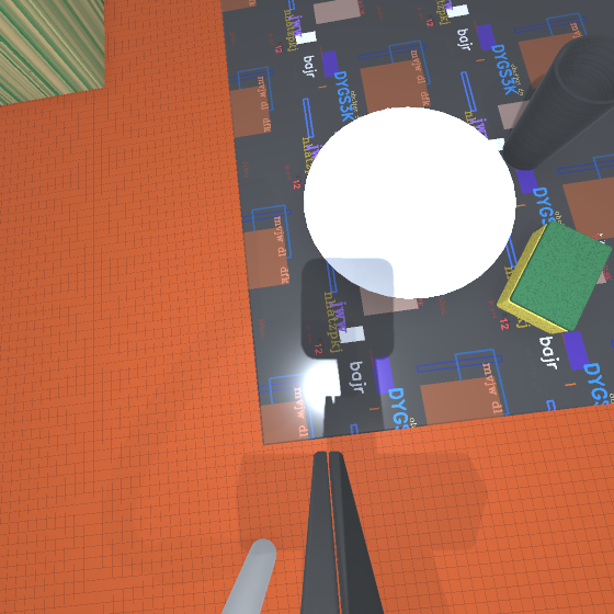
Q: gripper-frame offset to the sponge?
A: Right: 23.3 cm / up: 0.3 cm / forward: 20.0 cm.
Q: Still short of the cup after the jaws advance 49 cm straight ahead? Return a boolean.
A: False
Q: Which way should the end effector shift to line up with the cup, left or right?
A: Right.
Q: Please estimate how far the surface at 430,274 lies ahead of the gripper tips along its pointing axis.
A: 23.1 cm.
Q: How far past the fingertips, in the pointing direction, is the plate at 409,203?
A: 29.0 cm.
